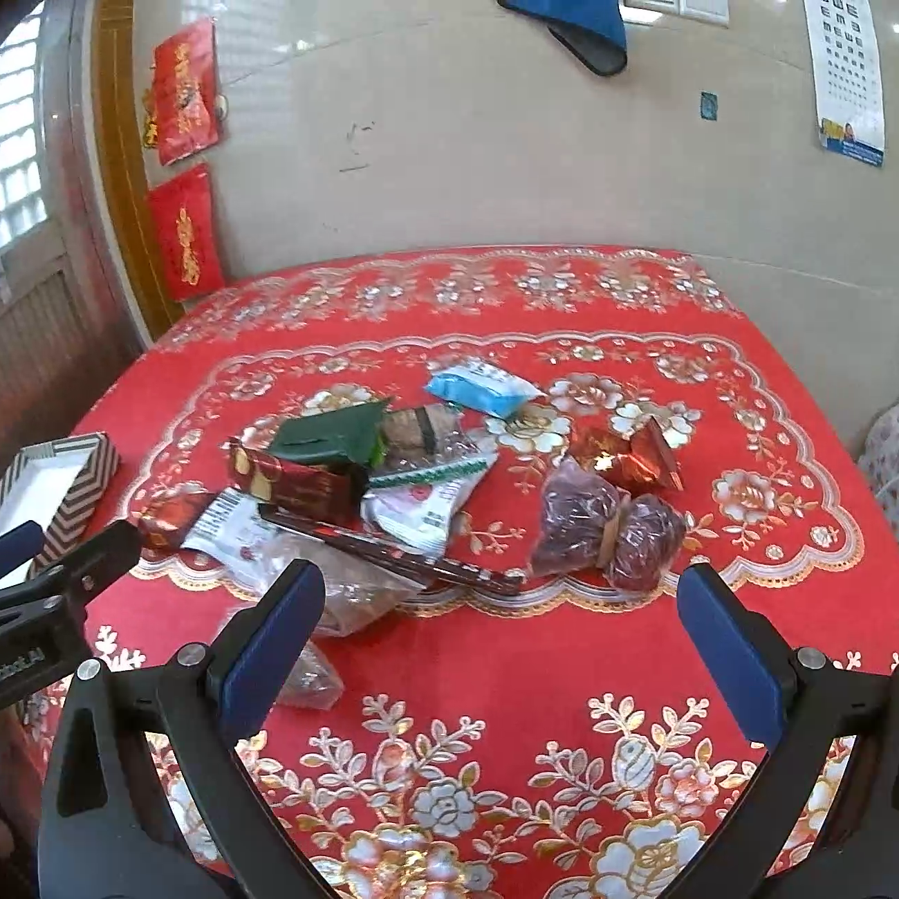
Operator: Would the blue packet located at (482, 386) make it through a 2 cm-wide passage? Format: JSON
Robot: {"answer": false}
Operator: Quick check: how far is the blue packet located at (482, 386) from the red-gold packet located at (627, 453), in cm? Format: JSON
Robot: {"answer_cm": 11.5}
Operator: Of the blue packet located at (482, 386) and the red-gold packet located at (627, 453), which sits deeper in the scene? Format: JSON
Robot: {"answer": "blue packet"}
